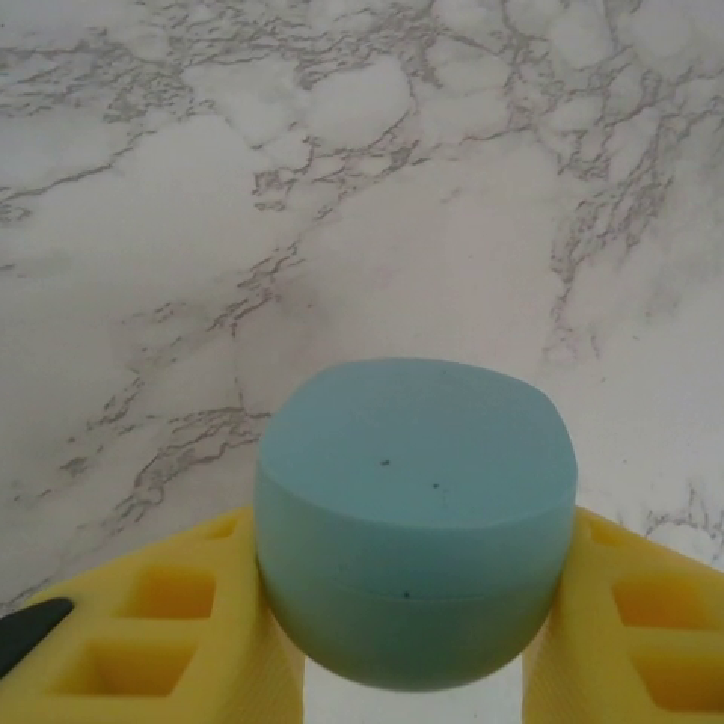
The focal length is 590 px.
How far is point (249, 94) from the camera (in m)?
0.16
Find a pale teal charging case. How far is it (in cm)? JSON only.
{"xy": [415, 478], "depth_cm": 6.7}
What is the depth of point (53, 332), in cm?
13.1
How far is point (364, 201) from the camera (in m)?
0.17
